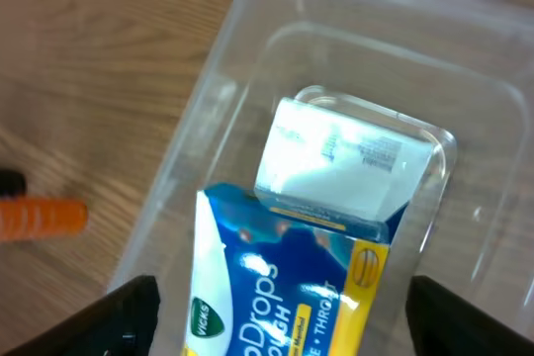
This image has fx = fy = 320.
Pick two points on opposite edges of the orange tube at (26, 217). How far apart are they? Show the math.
Physical size ≈ 2.7 cm
Opposite edges: (26, 198), (26, 239)
Size in the image = 239 - 198 = 41 px
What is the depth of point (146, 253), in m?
0.229
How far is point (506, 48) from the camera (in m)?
0.194
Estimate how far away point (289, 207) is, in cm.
14.8
